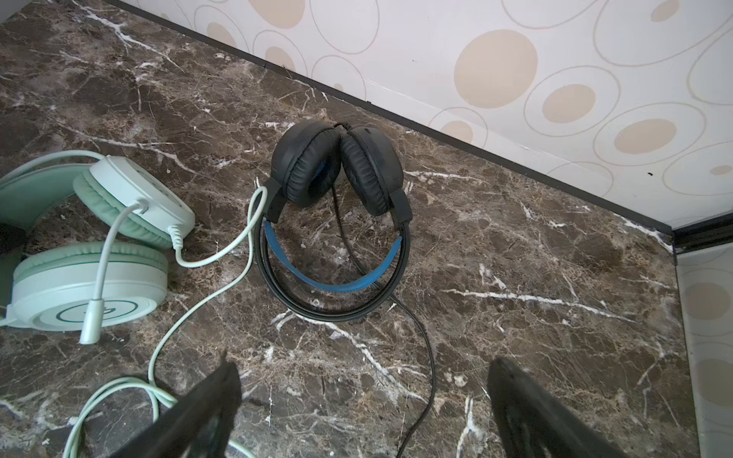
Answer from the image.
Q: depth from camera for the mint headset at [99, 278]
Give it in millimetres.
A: 206 millimetres
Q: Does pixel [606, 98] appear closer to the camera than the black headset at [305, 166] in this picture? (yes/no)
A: No
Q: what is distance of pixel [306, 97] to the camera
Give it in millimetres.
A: 420 millimetres
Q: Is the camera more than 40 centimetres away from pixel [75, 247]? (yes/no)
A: No
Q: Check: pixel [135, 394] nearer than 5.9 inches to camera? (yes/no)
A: No
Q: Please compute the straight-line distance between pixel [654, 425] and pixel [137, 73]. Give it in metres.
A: 0.839 metres
